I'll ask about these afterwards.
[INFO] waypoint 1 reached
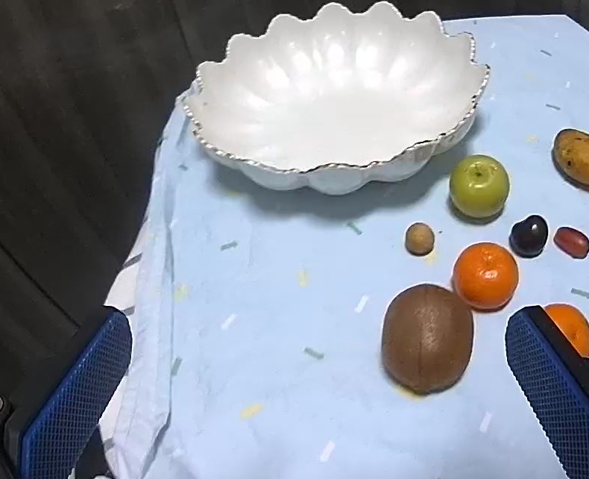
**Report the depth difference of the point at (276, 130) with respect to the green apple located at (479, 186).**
13.6 centimetres.

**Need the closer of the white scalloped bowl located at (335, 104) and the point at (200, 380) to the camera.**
The point at (200, 380).

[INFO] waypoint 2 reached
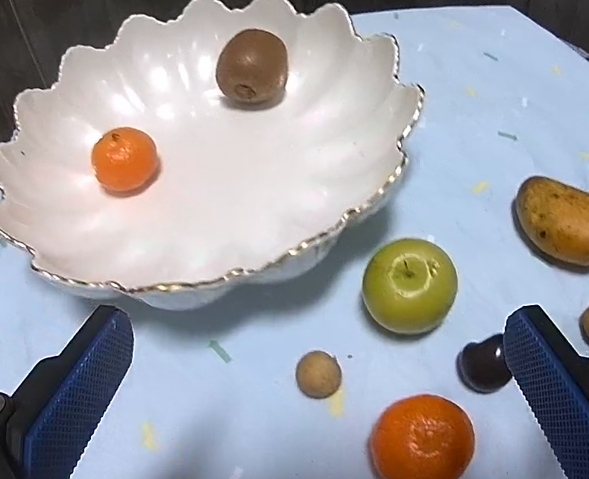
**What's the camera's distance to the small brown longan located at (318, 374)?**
21.0 centimetres.

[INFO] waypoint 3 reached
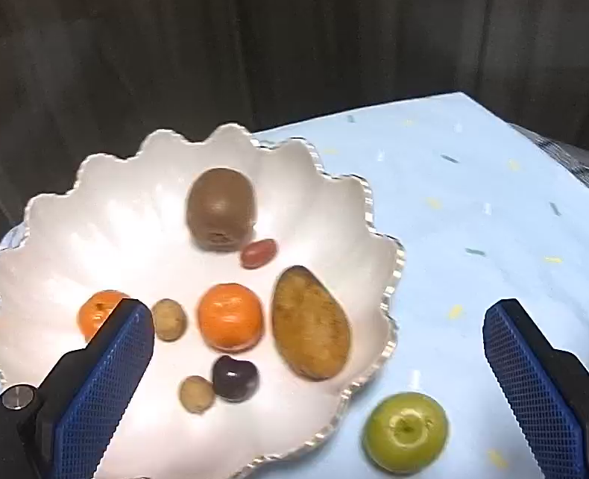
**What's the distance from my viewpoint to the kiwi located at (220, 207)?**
33.5 centimetres.

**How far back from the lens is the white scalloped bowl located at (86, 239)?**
34.8 centimetres.

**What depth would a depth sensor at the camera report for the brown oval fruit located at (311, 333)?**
26.1 centimetres.

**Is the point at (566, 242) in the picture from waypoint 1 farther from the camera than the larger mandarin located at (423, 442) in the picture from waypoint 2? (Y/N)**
Y.

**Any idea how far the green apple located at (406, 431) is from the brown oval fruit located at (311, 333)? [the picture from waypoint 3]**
7.8 centimetres.

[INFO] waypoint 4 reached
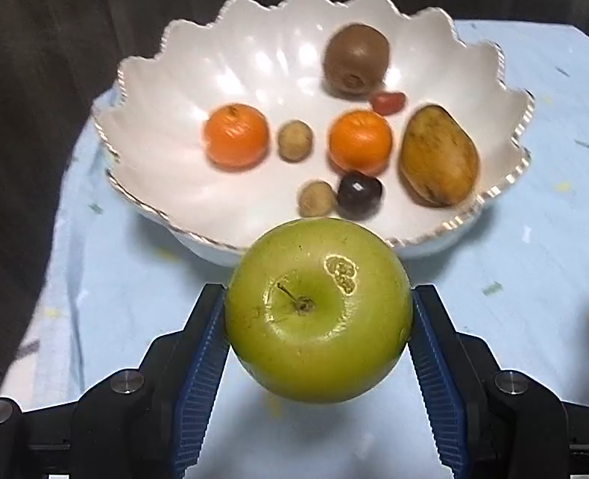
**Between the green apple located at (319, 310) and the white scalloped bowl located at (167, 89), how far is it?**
28.1 centimetres.

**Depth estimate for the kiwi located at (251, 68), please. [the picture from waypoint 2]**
31.8 centimetres.

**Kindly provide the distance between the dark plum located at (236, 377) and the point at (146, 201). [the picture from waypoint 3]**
17.6 centimetres.

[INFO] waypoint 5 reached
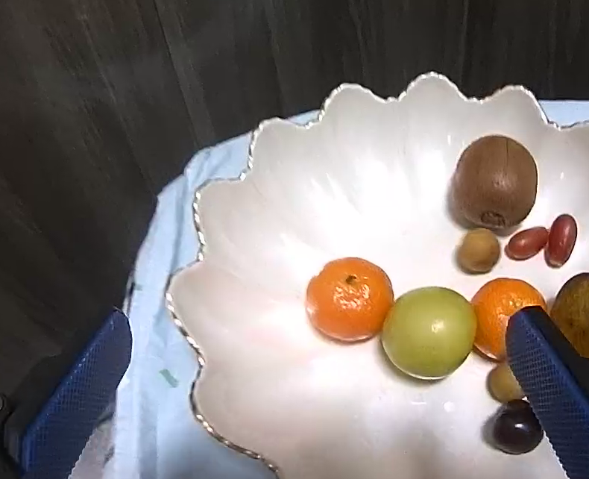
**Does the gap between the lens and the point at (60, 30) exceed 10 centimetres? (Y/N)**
Y.

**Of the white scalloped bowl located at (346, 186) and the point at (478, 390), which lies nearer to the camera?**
The point at (478, 390).

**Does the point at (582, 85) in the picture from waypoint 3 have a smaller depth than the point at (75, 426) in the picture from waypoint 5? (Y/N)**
N.

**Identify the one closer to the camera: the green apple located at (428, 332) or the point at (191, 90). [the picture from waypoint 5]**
The green apple located at (428, 332).

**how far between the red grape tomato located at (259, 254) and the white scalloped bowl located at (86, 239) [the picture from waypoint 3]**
14.3 centimetres.

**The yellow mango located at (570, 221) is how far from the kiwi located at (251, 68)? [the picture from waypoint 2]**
24.0 centimetres.

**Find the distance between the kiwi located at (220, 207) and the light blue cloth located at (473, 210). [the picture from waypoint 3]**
21.3 centimetres.

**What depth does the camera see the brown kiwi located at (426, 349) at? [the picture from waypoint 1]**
24.3 centimetres.

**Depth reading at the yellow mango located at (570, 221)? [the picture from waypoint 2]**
22.4 centimetres.

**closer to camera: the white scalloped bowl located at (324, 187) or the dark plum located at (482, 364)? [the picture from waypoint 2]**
The dark plum.

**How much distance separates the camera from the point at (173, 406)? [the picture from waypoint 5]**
24.2 centimetres.

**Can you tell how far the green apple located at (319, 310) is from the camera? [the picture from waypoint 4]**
10.1 centimetres.

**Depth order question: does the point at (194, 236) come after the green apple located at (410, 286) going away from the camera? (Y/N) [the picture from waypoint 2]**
Y.

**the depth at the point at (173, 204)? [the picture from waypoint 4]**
27.5 centimetres.

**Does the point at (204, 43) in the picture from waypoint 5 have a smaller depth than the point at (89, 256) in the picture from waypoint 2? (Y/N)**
N.

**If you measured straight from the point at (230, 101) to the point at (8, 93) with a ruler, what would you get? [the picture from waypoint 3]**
39.0 centimetres.

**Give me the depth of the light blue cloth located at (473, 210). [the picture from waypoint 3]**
37.5 centimetres.

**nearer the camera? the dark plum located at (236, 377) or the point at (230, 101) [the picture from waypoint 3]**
The dark plum located at (236, 377).

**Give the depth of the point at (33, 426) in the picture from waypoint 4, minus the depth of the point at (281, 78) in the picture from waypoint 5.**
-39.5 centimetres.

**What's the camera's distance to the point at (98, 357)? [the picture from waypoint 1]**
9.1 centimetres.

